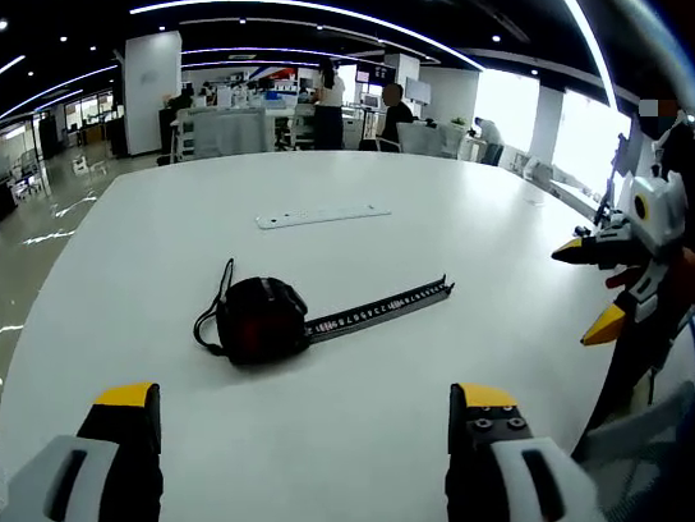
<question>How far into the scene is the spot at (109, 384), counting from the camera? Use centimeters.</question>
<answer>17.6</answer>
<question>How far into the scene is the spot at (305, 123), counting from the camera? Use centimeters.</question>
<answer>296.3</answer>
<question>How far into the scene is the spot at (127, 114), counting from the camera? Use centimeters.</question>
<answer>319.6</answer>
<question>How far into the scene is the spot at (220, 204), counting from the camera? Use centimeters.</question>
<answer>54.0</answer>
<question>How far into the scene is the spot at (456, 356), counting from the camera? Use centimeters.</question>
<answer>29.5</answer>
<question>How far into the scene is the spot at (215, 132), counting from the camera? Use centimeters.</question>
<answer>133.9</answer>
